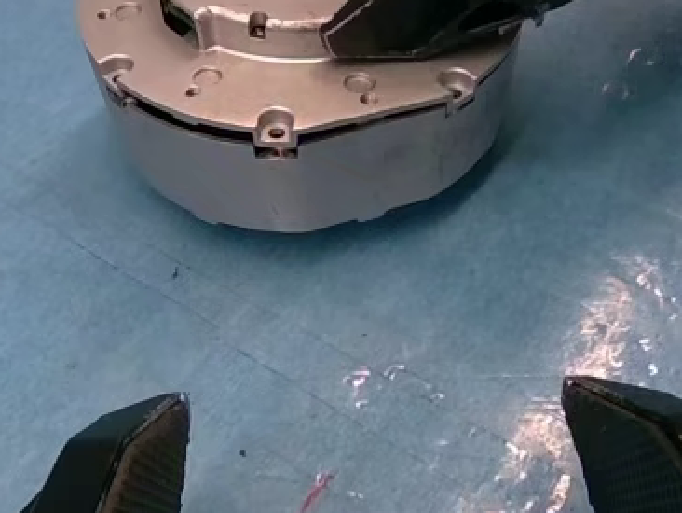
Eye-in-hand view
Q1. The spot at <375, 8> or the spot at <630, 237>, farther from camera?
A1. the spot at <630, 237>

Q2. Estimate the distance between the camera and the spot at <138, 131>. [cm]
A2. approximately 14.4 cm

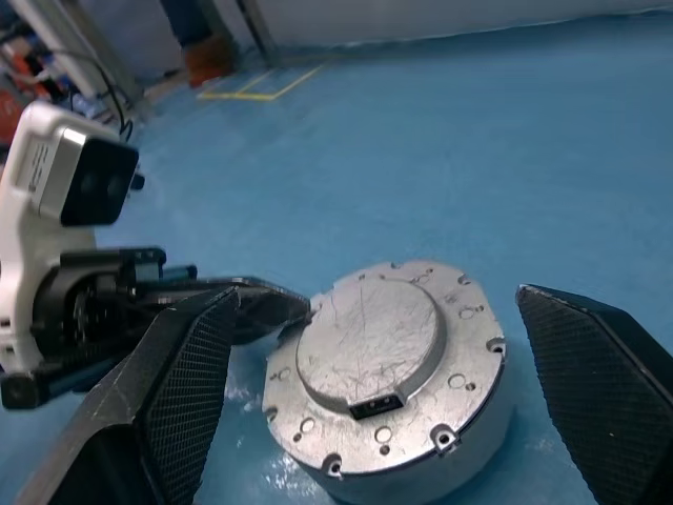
Q3. The spot at <277, 228> or the spot at <504, 416>, farther from camera?
A3. the spot at <277, 228>

Q4. Estimate the distance between the camera and the spot at <86, 345>. [cm]
A4. approximately 15.9 cm

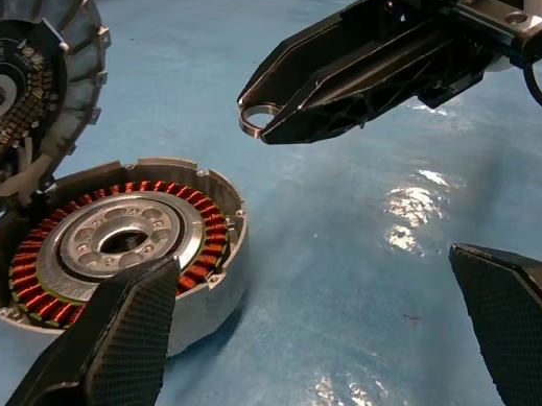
Q5. Estimate the distance between the camera and the spot at <20, 248>. [cm]
A5. approximately 15.1 cm

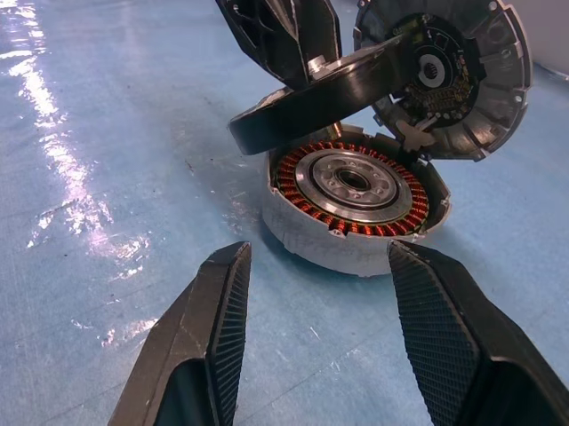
Q6. Estimate the distance between the camera and the spot at <318, 296>. [cm]
A6. approximately 16.4 cm

